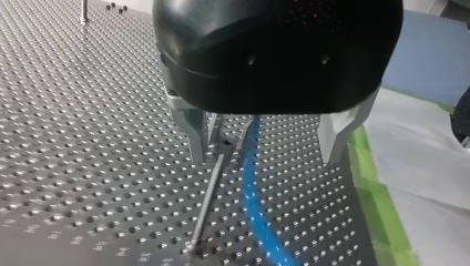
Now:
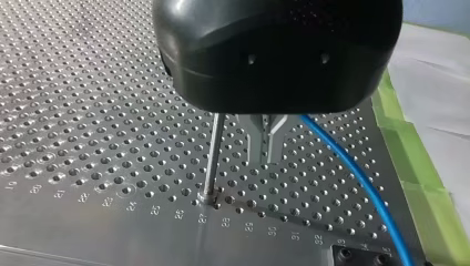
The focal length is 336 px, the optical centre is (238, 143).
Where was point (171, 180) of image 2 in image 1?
[160, 227]
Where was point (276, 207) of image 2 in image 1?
[259, 261]
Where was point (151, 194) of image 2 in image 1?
[141, 241]
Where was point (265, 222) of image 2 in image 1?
out of view
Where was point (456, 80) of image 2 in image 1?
[427, 145]
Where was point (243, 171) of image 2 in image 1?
[230, 222]
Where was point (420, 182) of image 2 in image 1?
[390, 242]
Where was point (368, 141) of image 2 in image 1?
[346, 200]
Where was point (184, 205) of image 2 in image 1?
[172, 254]
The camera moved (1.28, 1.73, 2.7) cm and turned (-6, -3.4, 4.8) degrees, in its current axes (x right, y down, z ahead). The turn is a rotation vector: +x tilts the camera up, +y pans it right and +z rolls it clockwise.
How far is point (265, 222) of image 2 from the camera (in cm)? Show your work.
In image 1: out of view, so can't triangulate
Depth ≈ 29.1 cm
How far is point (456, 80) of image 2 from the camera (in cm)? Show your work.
In image 1: (427, 145)
Lens distortion: small
Corrected for the turn = (427, 145) rotated by (6, 3.4, -4.8) degrees = (454, 92)
Parallax in y = 92 − 80 = 12 px
Pixels from centre = 92 − 143 = -51 px
Depth = (focal length × move down − pixels from centre × move ahead) ÷ parallax = (336 × 1.73 − (-51) × 2.7) ÷ 12 = (581.28 − (-137.7)) ÷ 12 = 718.98 ÷ 12 = 59.9 cm
